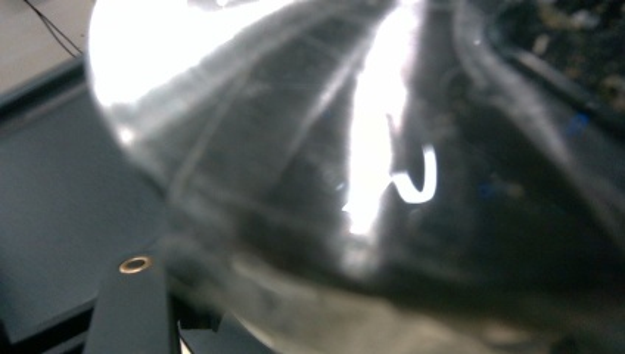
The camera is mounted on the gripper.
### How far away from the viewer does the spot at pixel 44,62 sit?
140.0 cm

